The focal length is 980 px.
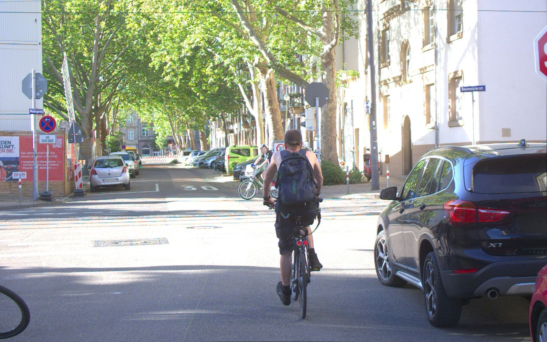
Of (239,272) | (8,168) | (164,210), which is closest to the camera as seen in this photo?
(239,272)

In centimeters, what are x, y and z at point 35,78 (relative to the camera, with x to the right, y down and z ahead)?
(-961, -358, 3967)

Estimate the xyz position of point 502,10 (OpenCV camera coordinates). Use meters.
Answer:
(7.98, -5.38, 33.78)

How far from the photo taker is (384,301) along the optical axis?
1051 centimetres

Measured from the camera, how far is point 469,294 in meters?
8.19

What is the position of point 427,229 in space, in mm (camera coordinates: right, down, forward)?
(1350, 531, 8456)

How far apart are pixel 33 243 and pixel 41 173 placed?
20268 mm

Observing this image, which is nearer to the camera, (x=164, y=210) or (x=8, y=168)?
(x=164, y=210)

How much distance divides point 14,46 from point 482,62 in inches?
727

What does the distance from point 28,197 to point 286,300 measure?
93.8ft

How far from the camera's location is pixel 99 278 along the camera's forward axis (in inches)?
502

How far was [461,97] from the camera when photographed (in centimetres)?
3691

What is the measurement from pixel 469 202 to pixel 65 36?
2828 inches

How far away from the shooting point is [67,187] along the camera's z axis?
37.9m

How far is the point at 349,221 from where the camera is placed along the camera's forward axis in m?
21.7

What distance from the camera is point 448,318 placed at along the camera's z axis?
8.56 m

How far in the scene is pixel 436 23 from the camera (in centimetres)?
4021

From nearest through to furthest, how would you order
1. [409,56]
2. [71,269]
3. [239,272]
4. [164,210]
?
[239,272] → [71,269] → [164,210] → [409,56]

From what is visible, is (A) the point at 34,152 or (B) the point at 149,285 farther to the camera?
(A) the point at 34,152

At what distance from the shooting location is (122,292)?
37.1ft

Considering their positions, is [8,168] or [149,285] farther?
[8,168]

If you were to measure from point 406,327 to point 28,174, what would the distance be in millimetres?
30616

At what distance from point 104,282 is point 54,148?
26.3 m
